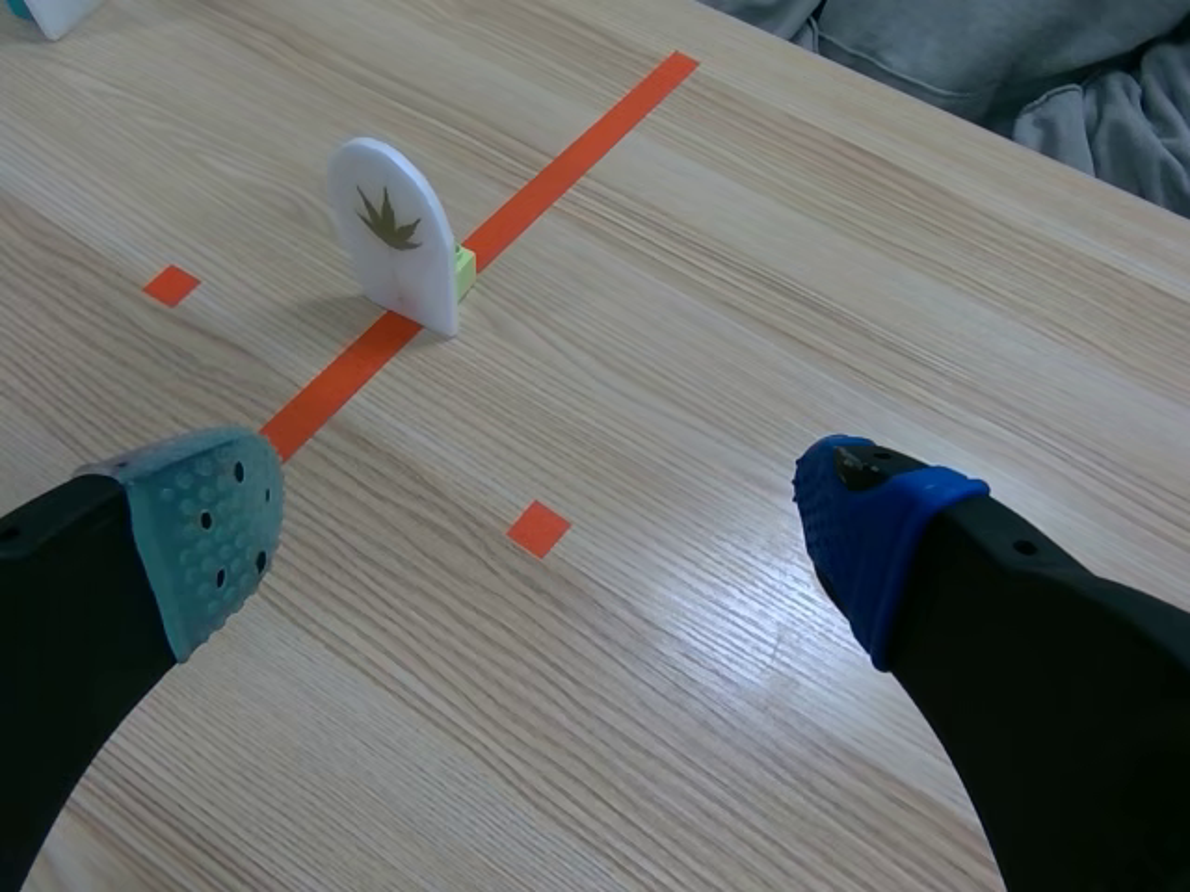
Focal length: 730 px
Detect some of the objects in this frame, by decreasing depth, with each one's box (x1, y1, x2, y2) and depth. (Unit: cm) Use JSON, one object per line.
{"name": "gray fabric", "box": [703, 0, 1190, 216], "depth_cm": 60.6}
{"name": "light green block", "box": [456, 245, 478, 301], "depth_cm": 35.2}
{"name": "orange tape square", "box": [143, 266, 201, 308], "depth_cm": 35.2}
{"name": "orange tape strip", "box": [262, 52, 697, 461], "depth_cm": 33.0}
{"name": "orange tape square", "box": [508, 502, 571, 559], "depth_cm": 31.0}
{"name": "white rounded plastic plaque", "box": [329, 138, 459, 336], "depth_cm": 31.0}

